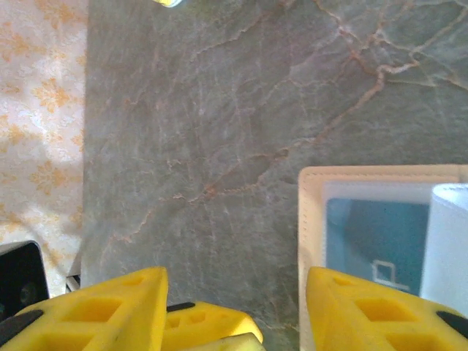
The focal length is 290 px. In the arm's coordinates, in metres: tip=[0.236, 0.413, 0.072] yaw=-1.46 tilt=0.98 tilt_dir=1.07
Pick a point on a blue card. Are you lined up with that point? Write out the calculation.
Blue card: pixel (376, 238)
Where the gripper would land if it went straight down: (321, 257)
Gap right in the image ≈ 0.023 m
Gap up in the image ≈ 0.011 m
Image right, in the arm's axes = (cos(yaw), sin(yaw)) = (cos(-1.46), sin(-1.46)) = (0.111, -0.994)
Image up, in the arm's axes = (-sin(yaw), cos(yaw)) = (0.994, 0.111)
Move = gap right * image right + gap up * image up = 0.023 * (0.111, -0.994) + 0.011 * (0.994, 0.111) = (0.013, -0.022) m
Goal = tip + move = (0.236, 0.413) + (0.013, -0.022) = (0.249, 0.391) m
Length of the move = sqrt(0.013^2 + (-0.022)^2) = 0.026 m
Lined up (within 0.02 m)? 0.026 >= 0.02, so no
